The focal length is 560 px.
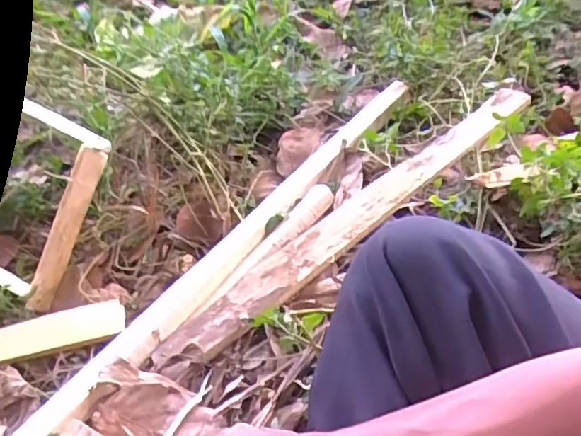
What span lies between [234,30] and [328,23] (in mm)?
195

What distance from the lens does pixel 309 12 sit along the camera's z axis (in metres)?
1.236

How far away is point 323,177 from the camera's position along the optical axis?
0.871 metres

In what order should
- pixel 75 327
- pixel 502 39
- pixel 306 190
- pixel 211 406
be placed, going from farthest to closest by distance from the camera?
pixel 502 39, pixel 306 190, pixel 75 327, pixel 211 406

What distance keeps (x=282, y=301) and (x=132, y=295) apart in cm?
19.9

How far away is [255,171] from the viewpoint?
863mm

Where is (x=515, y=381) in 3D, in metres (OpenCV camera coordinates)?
(0.137, 0.100, 0.342)

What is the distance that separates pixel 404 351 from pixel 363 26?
892mm

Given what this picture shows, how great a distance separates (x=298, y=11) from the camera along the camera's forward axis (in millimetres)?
1254

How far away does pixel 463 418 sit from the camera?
0.349m

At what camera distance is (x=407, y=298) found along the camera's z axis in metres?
0.425

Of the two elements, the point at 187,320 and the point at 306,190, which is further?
the point at 306,190

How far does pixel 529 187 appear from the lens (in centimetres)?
69.5

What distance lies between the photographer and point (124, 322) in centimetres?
69.4

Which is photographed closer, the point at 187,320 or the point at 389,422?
the point at 389,422

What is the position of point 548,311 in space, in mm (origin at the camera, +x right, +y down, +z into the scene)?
(184, 66, 401)

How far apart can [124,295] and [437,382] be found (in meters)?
0.451

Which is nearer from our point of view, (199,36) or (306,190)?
(306,190)

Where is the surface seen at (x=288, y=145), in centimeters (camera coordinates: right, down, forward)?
(-0.3, -11.7, 90.5)

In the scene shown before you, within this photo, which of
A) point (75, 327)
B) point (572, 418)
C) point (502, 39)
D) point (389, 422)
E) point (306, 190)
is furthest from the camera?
point (502, 39)

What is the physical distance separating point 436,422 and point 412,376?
0.051 m

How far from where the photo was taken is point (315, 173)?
0.878 m

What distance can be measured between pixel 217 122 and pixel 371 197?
0.268m
